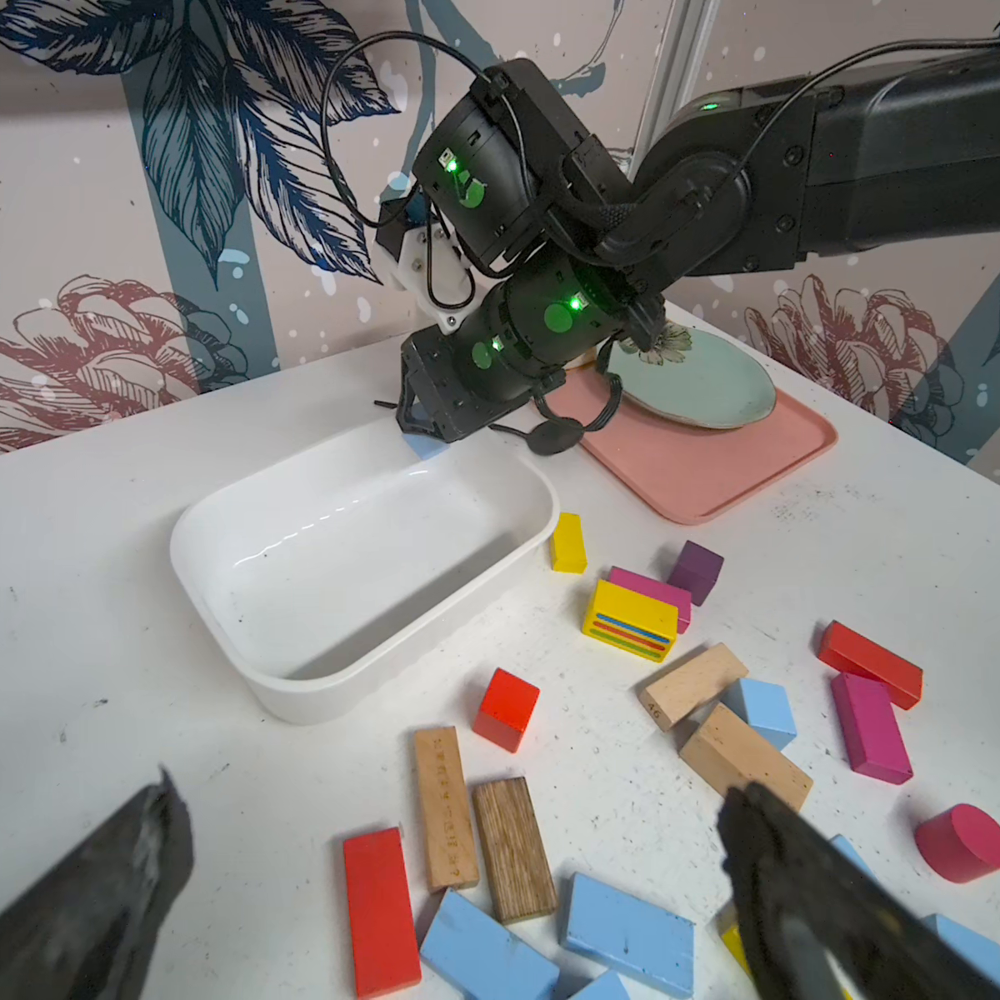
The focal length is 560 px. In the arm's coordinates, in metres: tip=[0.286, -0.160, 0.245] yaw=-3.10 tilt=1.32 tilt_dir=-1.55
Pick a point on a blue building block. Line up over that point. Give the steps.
Blue building block: at (755, 699)
Where the gripper would land: below the image
Error right in the image ≈ 0.208 m
Error up in the image ≈ 0.143 m
Image right, in the arm's axes = (cos(yaw), sin(yaw)) = (cos(-3.10), sin(-3.10)) = (-0.999, -0.042)
Image up, in the arm's axes = (-sin(yaw), cos(yaw)) = (0.042, -0.999)
Move = error right × image right + error up × image up = 0.208 × (-0.999, -0.042) + 0.143 × (0.042, -0.999) = (-0.202, -0.152) m
Goal = tip + move = (0.286, -0.160) + (-0.202, -0.152) = (0.084, -0.312) m
Length of the move = √((-0.202)² + (-0.152)²) = 0.253 m
Lined up before moving (within 0.02 m)? 0.253 ≥ 0.02, so no
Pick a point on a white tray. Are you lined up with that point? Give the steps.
White tray: at (355, 550)
Where the gripper would land: below the image
Error right in the image ≈ -0.053 m
Error up in the image ≈ 0.258 m
Image right, in the arm's axes = (cos(yaw), sin(yaw)) = (cos(-3.10), sin(-3.10)) = (-0.999, -0.042)
Image up, in the arm's axes = (-sin(yaw), cos(yaw)) = (0.042, -0.999)
Move = error right × image right + error up × image up = -0.053 × (-0.999, -0.042) + 0.258 × (0.042, -0.999) = (0.064, -0.256) m
Goal = tip + move = (0.286, -0.160) + (0.064, -0.256) = (0.350, -0.416) m
Length of the move = √(0.064² + (-0.256)²) = 0.264 m
Lined up (within 0.02 m)? 0.264 ≥ 0.02, so no
